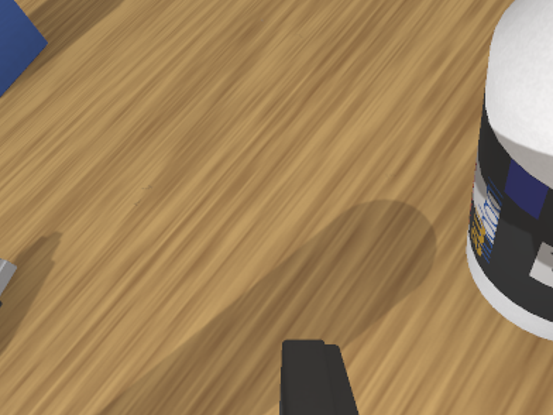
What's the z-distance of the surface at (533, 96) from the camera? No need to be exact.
4 inches.
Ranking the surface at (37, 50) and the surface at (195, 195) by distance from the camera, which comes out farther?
The surface at (37, 50).
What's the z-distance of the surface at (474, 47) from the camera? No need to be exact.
9 inches.
